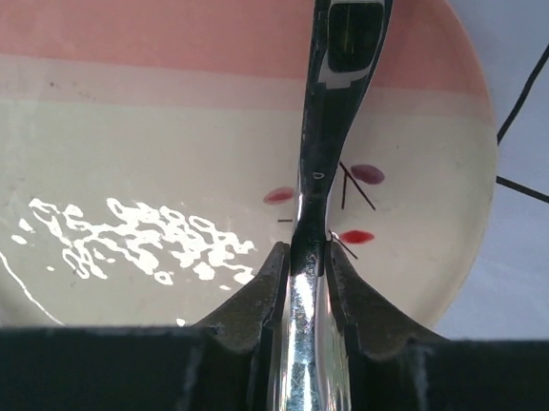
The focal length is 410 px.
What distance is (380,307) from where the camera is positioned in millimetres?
85

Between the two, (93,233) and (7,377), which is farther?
(93,233)

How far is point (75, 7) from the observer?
137 mm

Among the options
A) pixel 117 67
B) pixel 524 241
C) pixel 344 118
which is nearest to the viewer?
pixel 344 118

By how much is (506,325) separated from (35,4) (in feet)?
0.733

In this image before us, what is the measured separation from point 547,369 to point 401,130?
12.3 cm

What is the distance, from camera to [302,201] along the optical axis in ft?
0.444

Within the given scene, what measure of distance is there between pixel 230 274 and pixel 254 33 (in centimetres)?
9.3

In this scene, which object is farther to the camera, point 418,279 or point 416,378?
point 418,279

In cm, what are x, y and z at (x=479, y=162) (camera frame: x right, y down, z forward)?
(7.5, -1.6, 14.3)

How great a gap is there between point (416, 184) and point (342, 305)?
0.266ft

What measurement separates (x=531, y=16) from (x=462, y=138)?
0.155ft

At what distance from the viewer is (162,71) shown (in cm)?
14.3

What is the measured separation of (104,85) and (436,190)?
4.91 inches

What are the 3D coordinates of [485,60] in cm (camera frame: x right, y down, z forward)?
(7.5, -5.2, 13.9)

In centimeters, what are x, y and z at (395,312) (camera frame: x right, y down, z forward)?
(2.5, 2.2, 8.3)

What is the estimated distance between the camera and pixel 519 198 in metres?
0.157

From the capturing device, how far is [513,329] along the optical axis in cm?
18.1

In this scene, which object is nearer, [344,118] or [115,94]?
[344,118]

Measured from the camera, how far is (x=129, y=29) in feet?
0.453

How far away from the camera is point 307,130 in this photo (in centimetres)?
12.4

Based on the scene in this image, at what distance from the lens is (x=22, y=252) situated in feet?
0.571

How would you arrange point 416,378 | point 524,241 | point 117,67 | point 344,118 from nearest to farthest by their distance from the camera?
point 416,378
point 344,118
point 117,67
point 524,241
